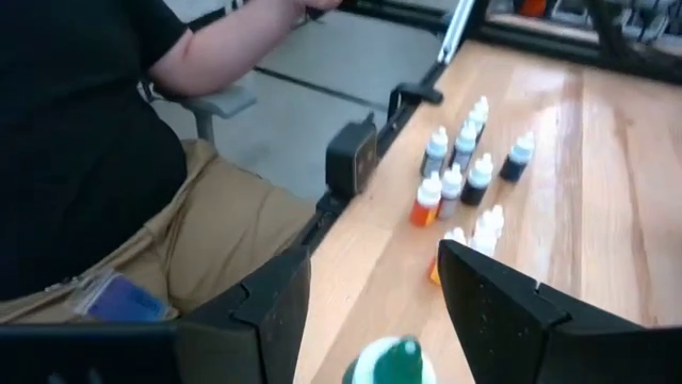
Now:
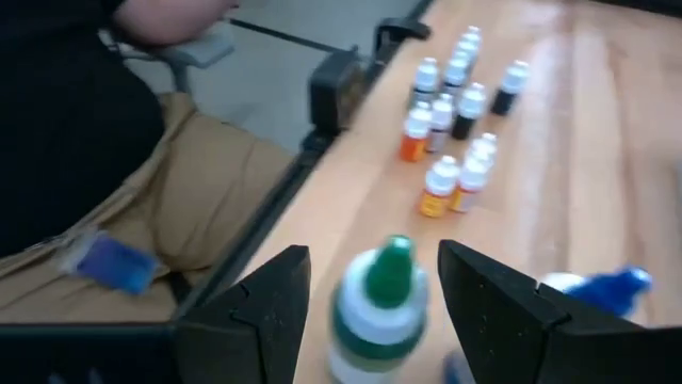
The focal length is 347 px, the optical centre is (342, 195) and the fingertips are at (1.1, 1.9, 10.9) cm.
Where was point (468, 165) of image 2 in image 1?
[476, 237]
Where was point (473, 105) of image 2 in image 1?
[482, 175]
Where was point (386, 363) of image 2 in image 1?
out of view
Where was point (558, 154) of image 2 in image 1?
[568, 222]
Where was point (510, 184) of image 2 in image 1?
[519, 253]
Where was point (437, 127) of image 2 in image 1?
[447, 196]
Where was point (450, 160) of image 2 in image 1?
[459, 230]
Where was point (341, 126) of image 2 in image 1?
[356, 190]
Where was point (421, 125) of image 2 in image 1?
[432, 194]
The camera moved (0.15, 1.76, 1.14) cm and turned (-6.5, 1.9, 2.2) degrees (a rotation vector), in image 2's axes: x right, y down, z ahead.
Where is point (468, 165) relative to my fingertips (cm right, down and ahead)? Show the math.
Match in image 1: (476, 237)
Lens distortion: small
With the camera's turn undone = (476, 237) rotated by (6.5, -1.9, -2.2) degrees = (463, 192)
Shift in y = 192 - 165 = 27 px
Pixels from centre = 192 - 195 = -3 px
Depth = (focal length · move down - pixels from centre · move ahead) / shift = (347 · 1.76 - (-3) · 1.14) / 27 = (610.72 - (-3.42)) / 27 = 614.14 / 27 = 22.7 cm
Right of the camera = (x - centre x) · depth / focal length = (468 - 342) · 22.7 / 347 = 8.2 cm
Down from the camera = (y - centre y) · depth / focal length = (165 - 195) · 22.7 / 347 = -2.0 cm
Offset = (right, down, depth) - fingertips = (8.2, -2.0, 22.7) - (1.1, 1.9, 10.9) = (7.1, -3.9, 11.8) cm
Would closing now pinch that exact spot? no
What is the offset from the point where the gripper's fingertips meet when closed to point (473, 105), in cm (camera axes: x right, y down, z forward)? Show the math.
Match in image 1: (482, 175)
Lens distortion: small
With the camera's turn undone = (482, 175) rotated by (6.5, -1.9, -2.2) degrees = (469, 130)
Shift in y = 130 - 105 = 25 px
Pixels from centre = 130 - 195 = -65 px
Depth = (focal length · move down - pixels from centre · move ahead) / shift = (347 · 1.76 - (-65) · 1.14) / 25 = (610.72 - (-74.1)) / 25 = 684.82 / 25 = 27.4 cm
Right of the camera = (x - centre x) · depth / focal length = (473 - 342) · 27.4 / 347 = 10.3 cm
Down from the camera = (y - centre y) · depth / focal length = (105 - 195) · 27.4 / 347 = -7.1 cm
Offset = (right, down, depth) - fingertips = (10.3, -7.1, 27.4) - (1.1, 1.9, 10.9) = (9.2, -9.0, 16.5) cm
Would closing now pinch that exact spot? no
